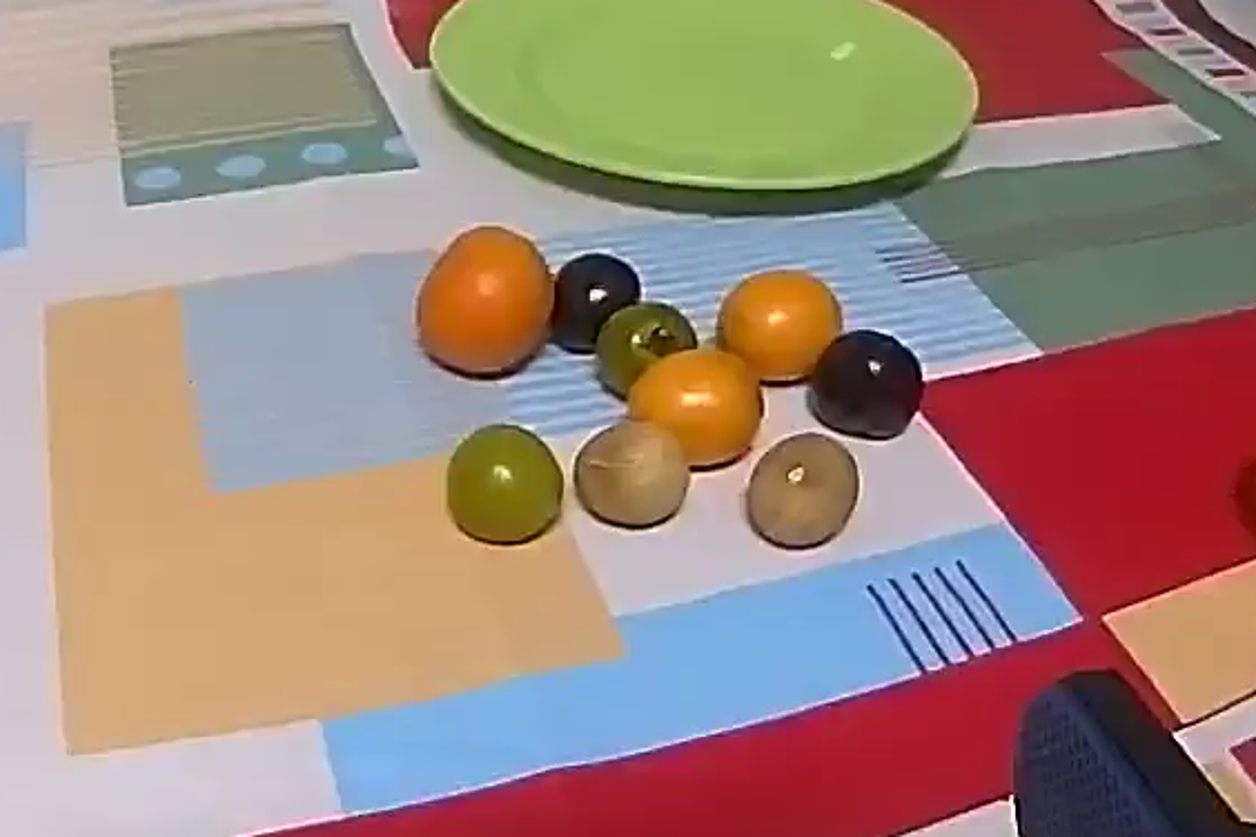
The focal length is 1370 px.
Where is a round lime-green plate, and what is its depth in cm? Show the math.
Position in the image: (700, 72)
Edge pixels: (427, 39), (975, 110)
Size in the image = √((975 − 427)² + (110 − 39)²) = 553 px
True size ≈ 21.9 cm
Distance = focal length × true size / size in the image = 1370 × 21.9 / 553 = 54.3 cm
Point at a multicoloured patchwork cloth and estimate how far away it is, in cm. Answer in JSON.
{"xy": [422, 782], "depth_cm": 27.1}
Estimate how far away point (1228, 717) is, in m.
0.27
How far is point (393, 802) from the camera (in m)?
0.27
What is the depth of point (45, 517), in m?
0.34
